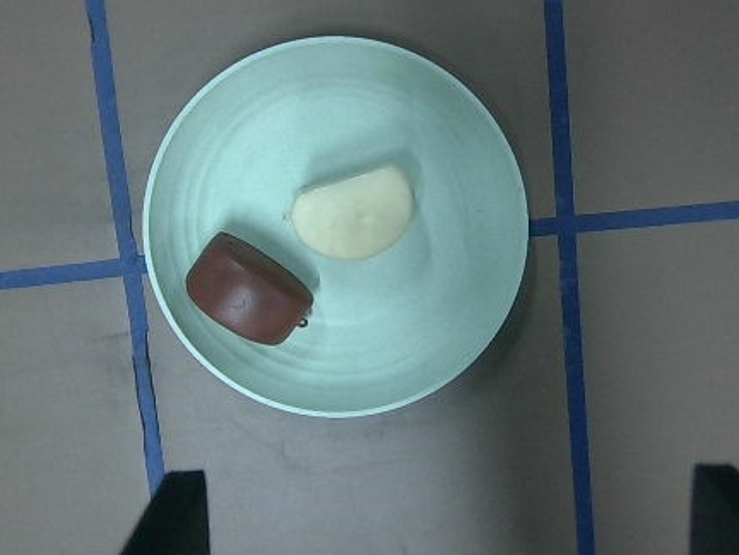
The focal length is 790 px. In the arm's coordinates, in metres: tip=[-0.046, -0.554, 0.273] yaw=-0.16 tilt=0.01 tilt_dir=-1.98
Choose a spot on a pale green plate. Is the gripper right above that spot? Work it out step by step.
Pale green plate: at (322, 108)
Going straight down, the gripper lands at: (406, 247)
Offset right in the image ≈ -0.045 m
Offset up in the image ≈ 0.077 m
Image right, in the arm's axes = (cos(yaw), sin(yaw)) = (cos(-0.16), sin(-0.16)) = (0.987, -0.159)
Image up, in the arm's axes = (-sin(yaw), cos(yaw)) = (0.159, 0.987)
Move = offset right × image right + offset up × image up = -0.045 × (0.987, -0.159) + 0.077 × (0.159, 0.987) = (-0.032, 0.083) m
Target = tip + move = (-0.046, -0.554) + (-0.032, 0.083) = (-0.078, -0.471) m
Distance to move = √((-0.032)² + 0.083²) = 0.089 m
Lined up (within 0.02 m)? 0.089 ≥ 0.02, so no
